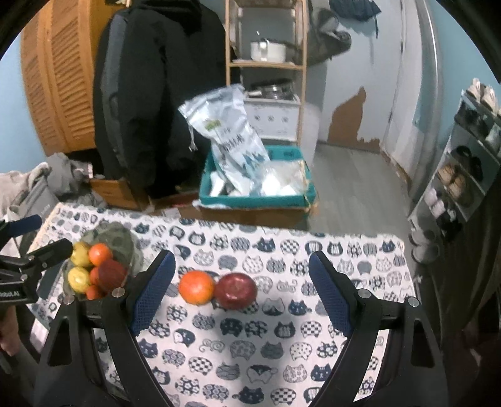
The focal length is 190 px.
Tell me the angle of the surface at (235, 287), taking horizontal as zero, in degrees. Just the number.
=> 1
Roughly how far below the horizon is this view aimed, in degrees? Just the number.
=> 50
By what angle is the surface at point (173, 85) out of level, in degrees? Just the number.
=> 72
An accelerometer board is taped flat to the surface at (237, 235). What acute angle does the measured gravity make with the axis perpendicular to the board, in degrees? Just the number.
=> 0
